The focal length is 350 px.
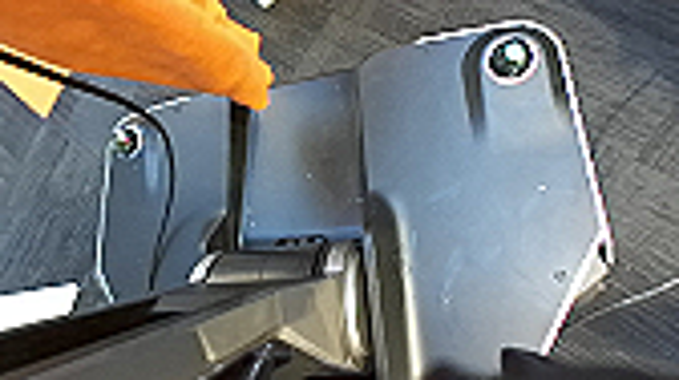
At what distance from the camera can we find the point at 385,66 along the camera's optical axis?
1.524 ft

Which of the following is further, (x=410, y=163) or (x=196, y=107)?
(x=196, y=107)

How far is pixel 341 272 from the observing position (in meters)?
0.344

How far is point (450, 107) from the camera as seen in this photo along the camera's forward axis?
423 millimetres

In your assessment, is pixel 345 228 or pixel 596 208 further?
pixel 345 228

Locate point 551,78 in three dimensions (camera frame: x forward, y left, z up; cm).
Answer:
(38.5, -24.3, 12.5)

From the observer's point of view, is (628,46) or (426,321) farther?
(628,46)

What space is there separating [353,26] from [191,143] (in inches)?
16.73

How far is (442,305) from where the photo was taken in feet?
1.256

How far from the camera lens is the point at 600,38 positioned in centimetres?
58.2

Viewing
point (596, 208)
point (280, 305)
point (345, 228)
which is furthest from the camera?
point (345, 228)

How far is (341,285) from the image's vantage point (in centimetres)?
34.0

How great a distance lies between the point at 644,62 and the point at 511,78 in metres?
0.341

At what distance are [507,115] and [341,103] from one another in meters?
0.216

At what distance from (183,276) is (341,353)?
10.83 inches

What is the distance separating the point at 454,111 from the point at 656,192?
394 mm

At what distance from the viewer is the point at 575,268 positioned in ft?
1.137

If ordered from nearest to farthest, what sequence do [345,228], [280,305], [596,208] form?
[280,305]
[596,208]
[345,228]

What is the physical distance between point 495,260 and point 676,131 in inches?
17.04

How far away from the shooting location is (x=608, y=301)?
0.555m

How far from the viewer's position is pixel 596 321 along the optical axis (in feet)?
1.830

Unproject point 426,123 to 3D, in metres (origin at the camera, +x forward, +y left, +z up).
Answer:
(0.430, -0.118, 0.085)

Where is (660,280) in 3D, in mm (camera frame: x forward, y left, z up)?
(535, -507, -134)
